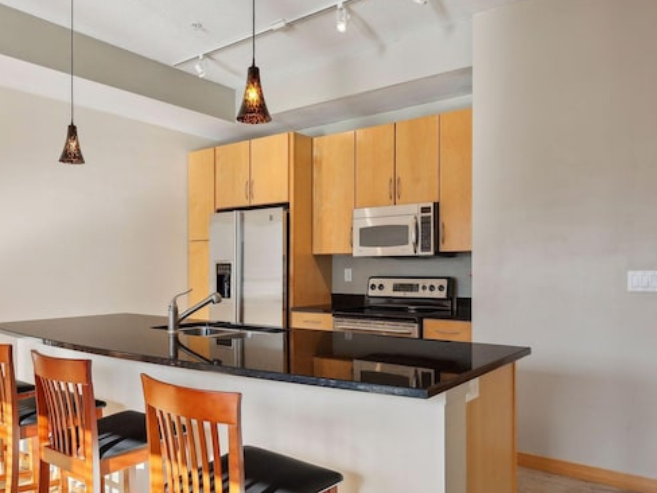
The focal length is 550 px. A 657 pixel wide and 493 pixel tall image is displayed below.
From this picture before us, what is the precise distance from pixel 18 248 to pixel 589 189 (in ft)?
12.4

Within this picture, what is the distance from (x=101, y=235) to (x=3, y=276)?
0.86 meters

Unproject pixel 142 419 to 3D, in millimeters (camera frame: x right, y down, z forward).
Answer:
(-721, 669, 2058)

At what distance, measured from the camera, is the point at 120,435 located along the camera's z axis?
1.91m

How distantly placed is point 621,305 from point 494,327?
27.0 inches

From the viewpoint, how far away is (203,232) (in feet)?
16.5

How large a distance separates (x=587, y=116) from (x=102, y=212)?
3569 mm

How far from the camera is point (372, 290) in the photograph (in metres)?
4.56

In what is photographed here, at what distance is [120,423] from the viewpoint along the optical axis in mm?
2021

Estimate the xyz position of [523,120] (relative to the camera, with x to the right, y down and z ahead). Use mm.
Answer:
(1142, -741, 3356)

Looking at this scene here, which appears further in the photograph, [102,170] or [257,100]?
[102,170]

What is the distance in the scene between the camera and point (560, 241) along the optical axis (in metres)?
3.20

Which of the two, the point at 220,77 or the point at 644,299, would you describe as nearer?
the point at 644,299

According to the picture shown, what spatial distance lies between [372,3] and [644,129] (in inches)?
66.9

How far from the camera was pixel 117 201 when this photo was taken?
457 centimetres

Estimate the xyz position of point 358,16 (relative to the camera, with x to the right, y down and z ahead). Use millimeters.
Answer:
(190, -1486, 3626)

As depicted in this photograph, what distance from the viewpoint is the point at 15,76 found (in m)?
3.65

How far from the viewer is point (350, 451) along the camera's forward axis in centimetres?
176

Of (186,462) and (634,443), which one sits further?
(634,443)

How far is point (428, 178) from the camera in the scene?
400 centimetres

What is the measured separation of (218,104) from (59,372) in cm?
345

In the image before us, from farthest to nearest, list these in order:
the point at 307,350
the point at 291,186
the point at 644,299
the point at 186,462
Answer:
the point at 291,186 > the point at 644,299 > the point at 307,350 > the point at 186,462

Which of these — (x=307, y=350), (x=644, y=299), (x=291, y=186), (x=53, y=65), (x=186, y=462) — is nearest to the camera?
(x=186, y=462)
